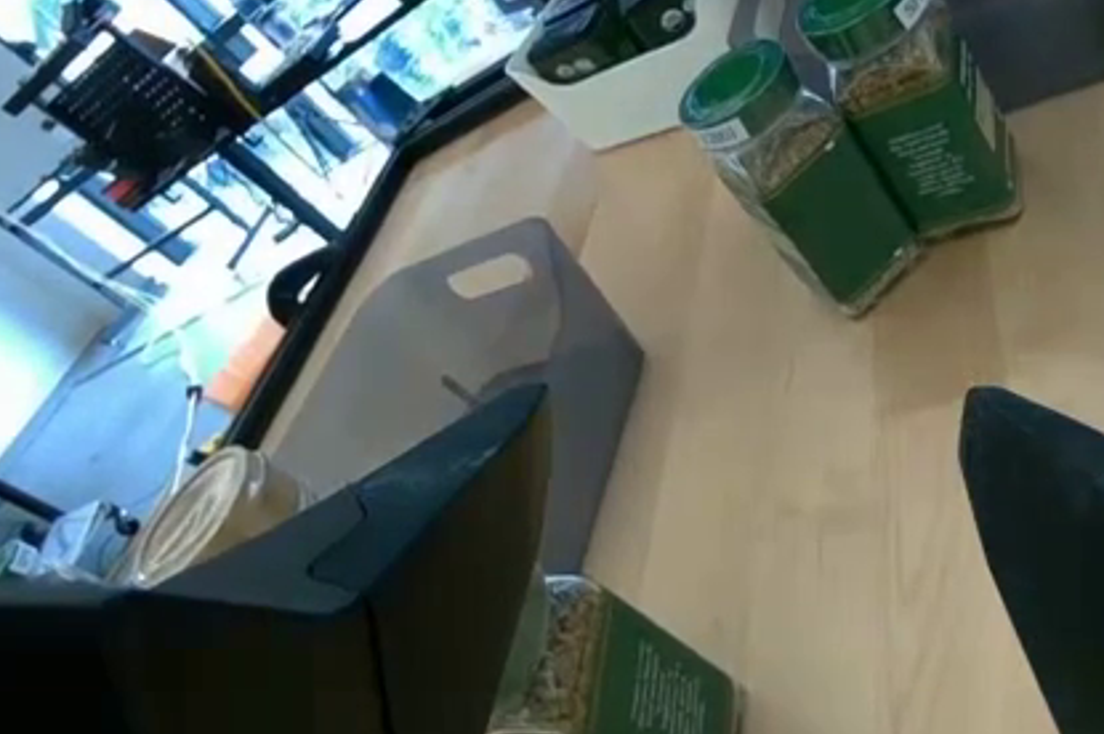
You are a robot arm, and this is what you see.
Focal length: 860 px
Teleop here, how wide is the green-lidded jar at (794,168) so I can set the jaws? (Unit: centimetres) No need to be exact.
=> About 4 cm across.
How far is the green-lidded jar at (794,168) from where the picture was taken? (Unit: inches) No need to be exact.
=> 12 in.
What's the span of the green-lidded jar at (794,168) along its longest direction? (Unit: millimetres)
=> I make the green-lidded jar at (794,168) about 109 mm.
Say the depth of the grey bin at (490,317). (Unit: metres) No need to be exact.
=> 0.44 m, roughly.
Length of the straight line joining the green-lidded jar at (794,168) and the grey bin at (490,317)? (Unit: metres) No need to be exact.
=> Just about 0.20 m.
